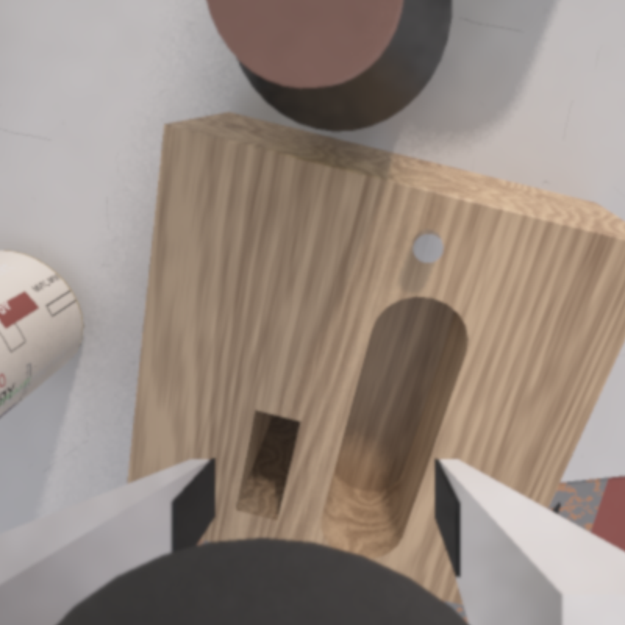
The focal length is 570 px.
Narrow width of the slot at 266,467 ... 18 millimeters
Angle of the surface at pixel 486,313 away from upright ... 90 deg
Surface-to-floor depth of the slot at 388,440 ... 41 millimeters
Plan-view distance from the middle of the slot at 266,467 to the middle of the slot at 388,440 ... 49 millimeters
